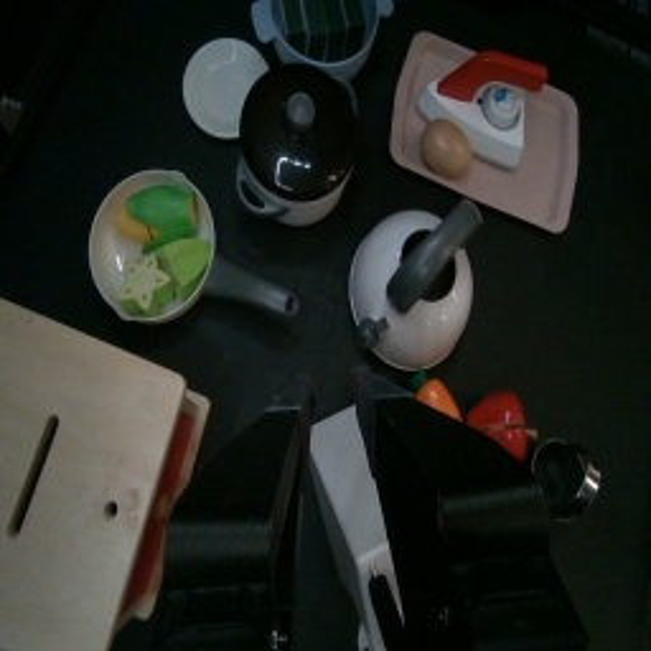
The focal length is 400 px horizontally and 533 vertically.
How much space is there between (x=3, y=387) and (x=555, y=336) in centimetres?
46.8

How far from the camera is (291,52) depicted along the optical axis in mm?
404

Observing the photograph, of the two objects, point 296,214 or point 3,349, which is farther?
point 296,214

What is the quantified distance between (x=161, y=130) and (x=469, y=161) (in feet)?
1.084

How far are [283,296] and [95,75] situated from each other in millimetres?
284

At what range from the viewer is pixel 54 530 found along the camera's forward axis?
0.202m

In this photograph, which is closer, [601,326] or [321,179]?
[321,179]

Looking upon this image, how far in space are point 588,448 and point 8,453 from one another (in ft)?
1.575

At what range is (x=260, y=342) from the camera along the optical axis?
1.280ft

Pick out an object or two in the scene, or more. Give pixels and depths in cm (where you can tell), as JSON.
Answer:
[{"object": "pink board", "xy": [548, 153], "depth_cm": 46.0}, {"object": "green-filled bowl", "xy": [153, 242], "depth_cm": 37.2}, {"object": "white-and-black block", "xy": [354, 535]}, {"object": "white kettle", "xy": [415, 286], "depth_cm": 30.1}]

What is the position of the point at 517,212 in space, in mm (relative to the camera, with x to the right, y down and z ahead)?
(212, -97, 441)

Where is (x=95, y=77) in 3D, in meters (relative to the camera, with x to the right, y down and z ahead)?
(-0.248, -0.202, 0.423)

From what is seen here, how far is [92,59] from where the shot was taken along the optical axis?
16.76 inches

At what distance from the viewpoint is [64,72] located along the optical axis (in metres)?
0.421

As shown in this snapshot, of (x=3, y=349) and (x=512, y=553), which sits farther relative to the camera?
(x=3, y=349)

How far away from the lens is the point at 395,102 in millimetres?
451

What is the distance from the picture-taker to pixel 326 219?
1.379 ft

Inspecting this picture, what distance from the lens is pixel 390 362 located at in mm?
384
